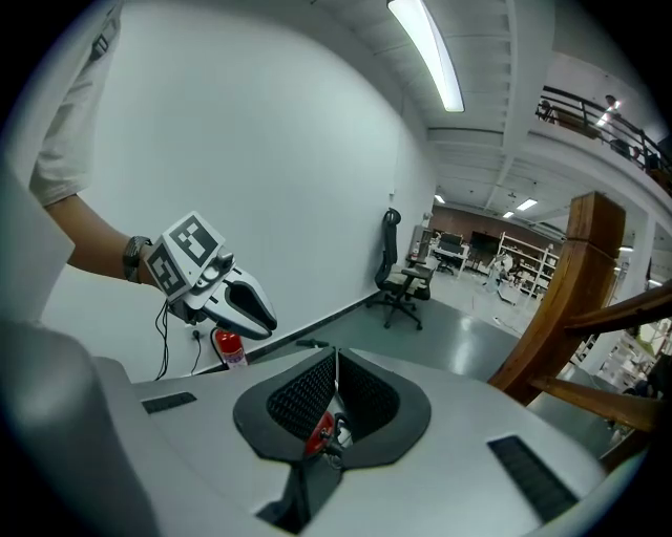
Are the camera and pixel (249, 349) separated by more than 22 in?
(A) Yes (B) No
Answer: (A)
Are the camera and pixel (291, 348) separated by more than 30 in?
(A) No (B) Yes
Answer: (B)
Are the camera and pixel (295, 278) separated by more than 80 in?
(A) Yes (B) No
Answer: (B)
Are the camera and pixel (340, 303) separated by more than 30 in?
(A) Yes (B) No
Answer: (A)
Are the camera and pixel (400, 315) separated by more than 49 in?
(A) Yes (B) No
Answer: (A)
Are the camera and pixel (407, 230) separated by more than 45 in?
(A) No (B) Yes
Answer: (B)
